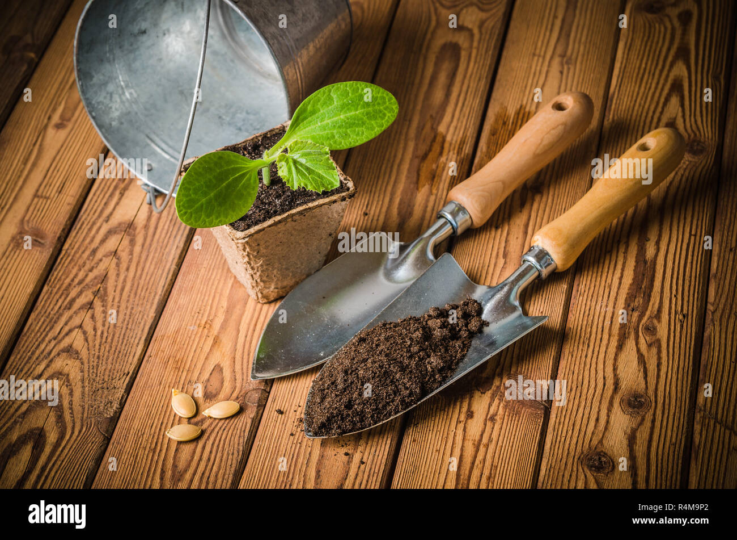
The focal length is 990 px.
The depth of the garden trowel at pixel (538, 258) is 575 mm.
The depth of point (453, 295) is 573 mm.
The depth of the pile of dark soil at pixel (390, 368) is 540 mm.
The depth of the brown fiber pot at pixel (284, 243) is 559 mm.
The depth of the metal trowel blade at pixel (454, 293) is 574 mm.
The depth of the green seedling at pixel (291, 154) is 534 mm.
